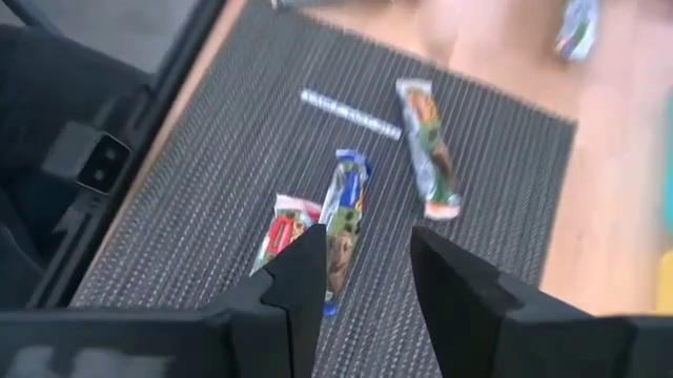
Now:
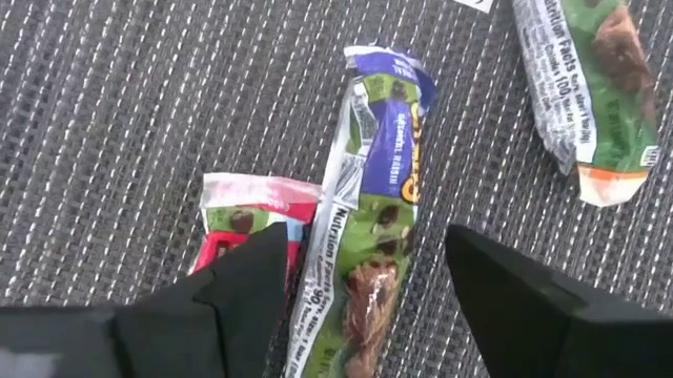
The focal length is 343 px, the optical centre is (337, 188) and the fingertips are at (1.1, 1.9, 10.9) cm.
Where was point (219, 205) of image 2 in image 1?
[282, 208]
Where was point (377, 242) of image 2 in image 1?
[345, 226]
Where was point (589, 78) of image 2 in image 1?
[433, 169]
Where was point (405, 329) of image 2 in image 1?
[360, 263]
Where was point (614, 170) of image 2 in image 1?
[439, 204]
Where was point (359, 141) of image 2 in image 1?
[339, 186]
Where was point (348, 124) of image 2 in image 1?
[336, 179]
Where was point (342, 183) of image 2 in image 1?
[332, 202]
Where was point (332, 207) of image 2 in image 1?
[327, 212]
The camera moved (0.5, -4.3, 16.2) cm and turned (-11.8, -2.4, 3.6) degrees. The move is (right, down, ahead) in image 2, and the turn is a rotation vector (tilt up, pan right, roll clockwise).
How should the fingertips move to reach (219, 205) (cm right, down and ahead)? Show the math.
In image 1: (282, 208)
Lens distortion: small
Without the rotation = (282, 208) rotated by (11.8, 2.4, -3.6) degrees = (295, 140)
Shift in x = 295 - 219 = 76 px
Pixels from centre = 295 - 337 = -42 px
Depth = (focal length * move right - pixels from centre * move ahead) / shift = (343 * 0.5 - (-42) * 16.2) / 76 = (171.5 - (-680.4)) / 76 = 851.9 / 76 = 11.2 cm
Right of the camera = (x - centre x) * depth / focal length = (219 - 337) * 11.2 / 343 = -3.9 cm
Down from the camera = (y - centre y) * depth / focal length = (205 - 188) * 11.2 / 343 = 0.6 cm
Offset = (right, down, depth) - fingertips = (-3.9, 0.6, 11.2) - (1.1, 1.9, 10.9) = (-5.0, -1.3, 0.3) cm
Between the fingers? maybe
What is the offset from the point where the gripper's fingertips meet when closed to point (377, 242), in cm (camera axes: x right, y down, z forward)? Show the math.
In image 1: (345, 226)
Lens distortion: small
Without the rotation = (345, 226) rotated by (11.8, 2.4, -3.6) degrees = (360, 154)
Shift in y = 154 - 242 = -88 px
Pixels from centre = 154 - 188 = -34 px
Depth = (focal length * move down - pixels from centre * move ahead) / shift = (343 * (-4.3) - (-34) * 16.2) / (-88) = (-1474.9 - (-550.8)) / (-88) = -924.1 / (-88) = 10.5 cm
Right of the camera = (x - centre x) * depth / focal length = (377 - 337) * 10.5 / 343 = 1.2 cm
Down from the camera = (y - centre y) * depth / focal length = (242 - 188) * 10.5 / 343 = 1.7 cm
Offset = (right, down, depth) - fingertips = (1.2, 1.7, 10.5) - (1.1, 1.9, 10.9) = (0.1, -0.2, -0.4) cm
Between the fingers? yes
